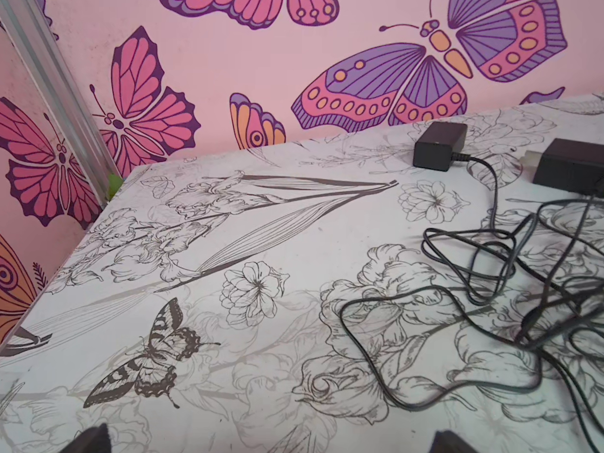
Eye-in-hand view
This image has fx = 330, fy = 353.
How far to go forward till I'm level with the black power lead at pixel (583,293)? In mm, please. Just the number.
92

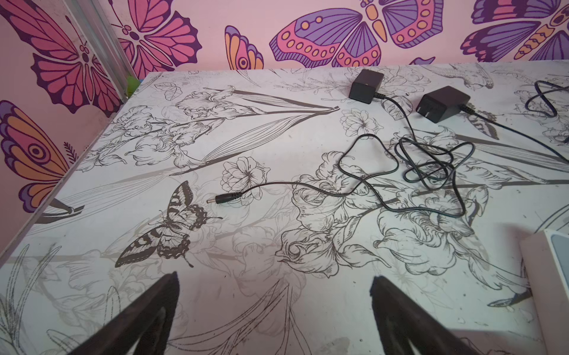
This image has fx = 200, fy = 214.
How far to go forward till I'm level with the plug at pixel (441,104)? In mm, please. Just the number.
206

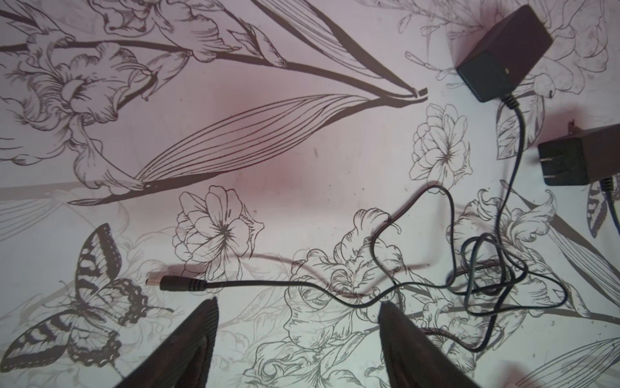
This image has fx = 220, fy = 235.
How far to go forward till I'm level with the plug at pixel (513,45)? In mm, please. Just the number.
110

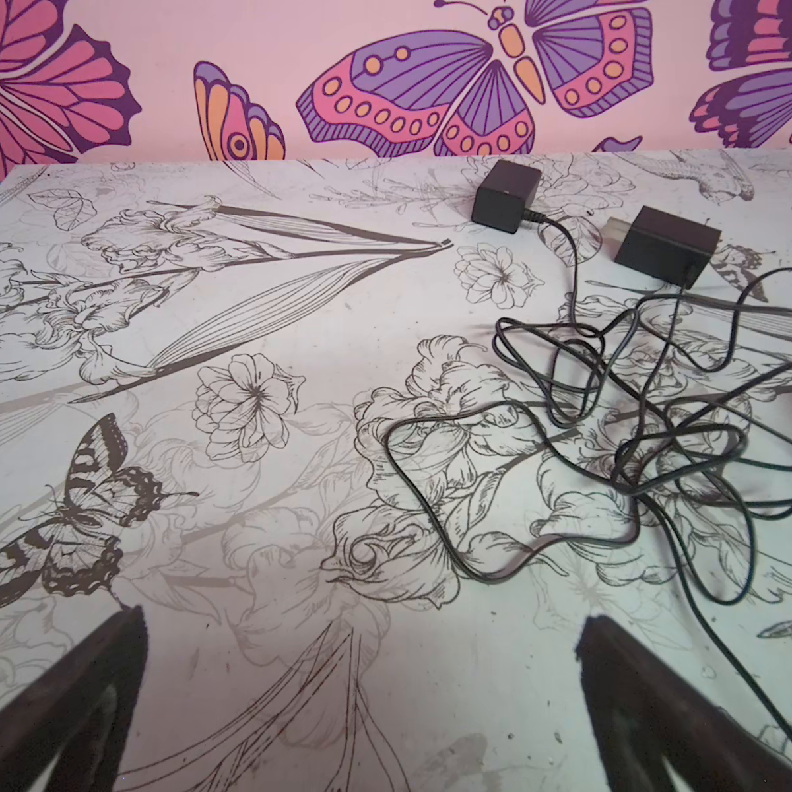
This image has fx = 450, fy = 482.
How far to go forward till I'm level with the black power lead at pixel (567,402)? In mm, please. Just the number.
135

